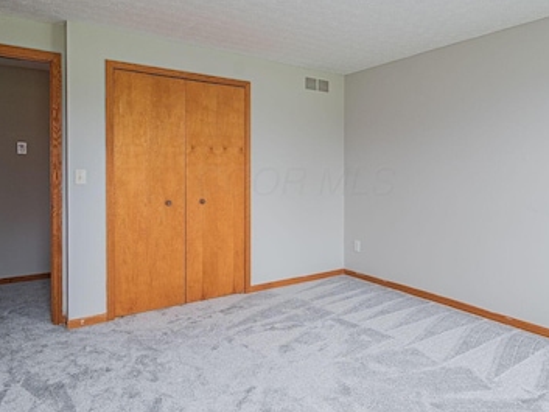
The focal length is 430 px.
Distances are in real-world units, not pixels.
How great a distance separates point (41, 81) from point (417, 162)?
162 inches

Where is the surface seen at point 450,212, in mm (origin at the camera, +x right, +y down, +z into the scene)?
(1580, 48, 3792)

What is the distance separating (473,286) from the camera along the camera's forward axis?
3.65m

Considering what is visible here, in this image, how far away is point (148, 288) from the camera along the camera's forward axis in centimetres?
381

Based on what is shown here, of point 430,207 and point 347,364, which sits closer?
point 347,364

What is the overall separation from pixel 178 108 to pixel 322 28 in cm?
144

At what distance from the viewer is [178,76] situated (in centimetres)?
377

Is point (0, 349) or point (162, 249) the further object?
point (162, 249)

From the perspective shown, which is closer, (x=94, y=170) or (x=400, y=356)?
(x=400, y=356)

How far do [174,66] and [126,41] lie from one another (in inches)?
16.9

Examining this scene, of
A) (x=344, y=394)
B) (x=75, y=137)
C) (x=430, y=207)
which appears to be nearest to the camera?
(x=344, y=394)

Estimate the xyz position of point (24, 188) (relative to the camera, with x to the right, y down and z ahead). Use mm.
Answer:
(-2735, -205, 4877)

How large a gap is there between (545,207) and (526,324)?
0.91 metres

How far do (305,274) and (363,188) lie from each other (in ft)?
3.72

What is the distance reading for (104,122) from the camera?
3487 millimetres

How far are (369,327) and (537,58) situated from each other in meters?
2.40

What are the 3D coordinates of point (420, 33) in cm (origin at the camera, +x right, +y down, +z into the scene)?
(119, -141, 336)

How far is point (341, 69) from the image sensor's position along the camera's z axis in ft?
15.1

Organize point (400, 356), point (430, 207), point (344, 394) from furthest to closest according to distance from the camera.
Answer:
point (430, 207)
point (400, 356)
point (344, 394)

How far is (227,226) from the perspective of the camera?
13.8 feet

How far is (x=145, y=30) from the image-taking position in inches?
135

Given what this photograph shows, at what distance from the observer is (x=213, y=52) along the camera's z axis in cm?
393

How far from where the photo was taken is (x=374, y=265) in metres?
4.65
